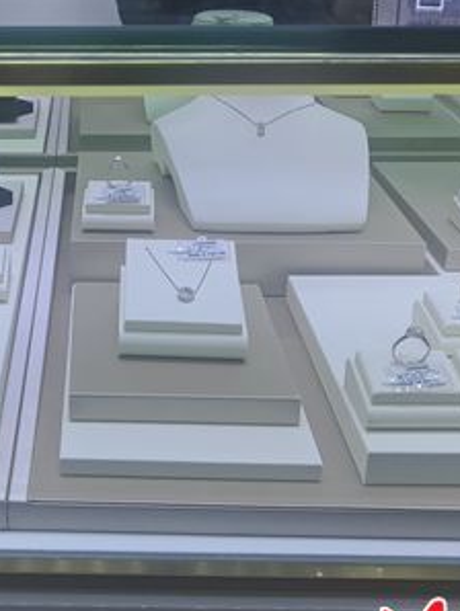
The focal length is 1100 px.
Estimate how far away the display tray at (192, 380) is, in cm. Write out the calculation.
Edge pixels: (67, 372), (293, 377)
True size ≈ 12.7 cm
Size in pixels = √((293 - 67)² + (377 - 372)²) = 226 px
Distance from the camera = focal length · true size / size in pixels = 1100 · 12.7 / 226 = 61.8 cm
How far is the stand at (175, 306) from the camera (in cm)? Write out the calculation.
Edge pixels: (118, 301), (244, 301)
True size ≈ 7.0 cm
Size in pixels = 244 - 118 = 126 px
Distance from the camera = focal length · true size / size in pixels = 1100 · 7.0 / 126 = 61.1 cm
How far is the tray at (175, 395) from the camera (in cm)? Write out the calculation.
Edge pixels: (59, 447), (318, 448)
True size ≈ 14.5 cm
Size in pixels = √((318 - 59)² + (448 - 447)²) = 259 px
Distance from the camera = focal length · true size / size in pixels = 1100 · 14.5 / 259 = 61.6 cm
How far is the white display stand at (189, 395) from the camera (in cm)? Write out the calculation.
Edge pixels: (59, 443), (317, 445)
True size ≈ 14.4 cm
Size in pixels = √((317 - 59)² + (445 - 443)²) = 258 px
Distance from the camera = focal length · true size / size in pixels = 1100 · 14.4 / 258 = 61.4 cm
